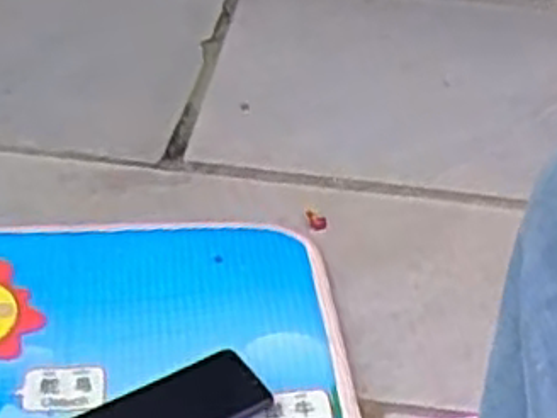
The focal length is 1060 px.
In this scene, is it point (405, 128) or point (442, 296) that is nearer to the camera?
point (442, 296)

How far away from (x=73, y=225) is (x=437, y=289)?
371 millimetres

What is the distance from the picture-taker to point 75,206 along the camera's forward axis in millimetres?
1136

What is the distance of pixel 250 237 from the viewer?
1058mm

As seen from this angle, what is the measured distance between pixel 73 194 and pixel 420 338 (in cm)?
41.3

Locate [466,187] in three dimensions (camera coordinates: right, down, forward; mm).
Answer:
(212, -24, 1191)

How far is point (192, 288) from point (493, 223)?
33.9cm

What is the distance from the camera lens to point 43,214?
1131 mm

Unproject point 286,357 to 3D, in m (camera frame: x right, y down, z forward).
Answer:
(0.007, 0.128, 0.906)

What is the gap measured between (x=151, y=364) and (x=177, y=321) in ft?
0.212

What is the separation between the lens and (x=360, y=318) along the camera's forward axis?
3.198 feet

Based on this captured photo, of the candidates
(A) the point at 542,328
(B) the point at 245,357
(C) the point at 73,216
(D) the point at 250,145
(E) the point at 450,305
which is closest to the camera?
(A) the point at 542,328

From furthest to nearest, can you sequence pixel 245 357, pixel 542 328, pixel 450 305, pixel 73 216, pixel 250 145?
pixel 250 145, pixel 73 216, pixel 450 305, pixel 245 357, pixel 542 328

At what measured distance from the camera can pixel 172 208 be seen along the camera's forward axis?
3.761ft

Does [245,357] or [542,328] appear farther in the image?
[245,357]

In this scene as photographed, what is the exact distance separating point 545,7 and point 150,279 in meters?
0.905

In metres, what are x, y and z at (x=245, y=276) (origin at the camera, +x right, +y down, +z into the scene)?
(-0.032, 0.064, 1.008)

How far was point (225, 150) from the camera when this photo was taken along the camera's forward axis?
1221 mm

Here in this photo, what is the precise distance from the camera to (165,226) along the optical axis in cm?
107.0

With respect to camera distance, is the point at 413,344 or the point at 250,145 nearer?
the point at 413,344

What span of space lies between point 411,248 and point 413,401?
0.193 meters

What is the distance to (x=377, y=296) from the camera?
99.8 cm

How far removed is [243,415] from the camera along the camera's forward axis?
2.799ft
